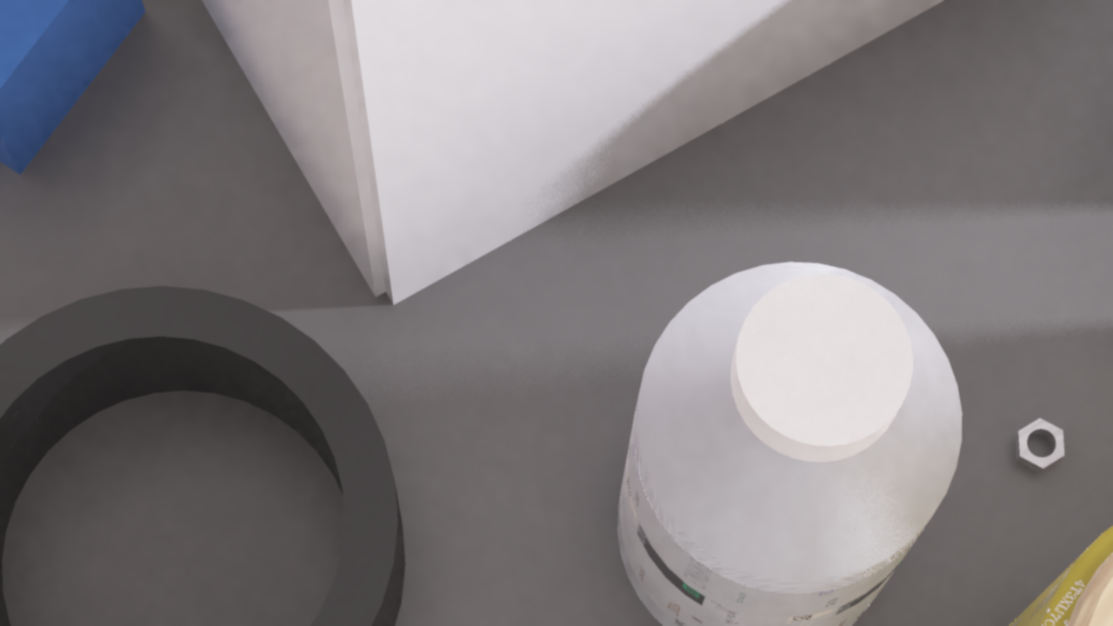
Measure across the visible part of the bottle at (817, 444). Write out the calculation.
Real size: about 6.1 cm
Opposite edges: (629, 444), (960, 444)
Size in pixels = 960 - 629 = 331 px
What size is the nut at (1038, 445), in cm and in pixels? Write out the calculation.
Real size: about 1.2 cm
Opposite edges: (1016, 459), (1062, 431)
Size in pixels = sqrt((1062 - 1016)^2 + (459 - 431)^2) = 54 px
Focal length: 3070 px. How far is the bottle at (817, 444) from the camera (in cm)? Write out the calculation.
Depth = focal length * real size / size in pixels = 3070 * 6.1 / 331 = 56.6 cm
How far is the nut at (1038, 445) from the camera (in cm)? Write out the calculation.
Depth = focal length * real size / size in pixels = 3070 * 1.2 / 54 = 68.2 cm
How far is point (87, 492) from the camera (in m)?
0.662
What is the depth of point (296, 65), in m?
0.584
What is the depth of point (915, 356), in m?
0.550
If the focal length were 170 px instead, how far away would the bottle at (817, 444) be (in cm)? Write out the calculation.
Depth = focal length * real size / size in pixels = 170 * 6.1 / 331 = 3.1 cm
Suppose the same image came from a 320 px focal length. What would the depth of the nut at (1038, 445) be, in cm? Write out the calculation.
Depth = focal length * real size / size in pixels = 320 * 1.2 / 54 = 7.1 cm
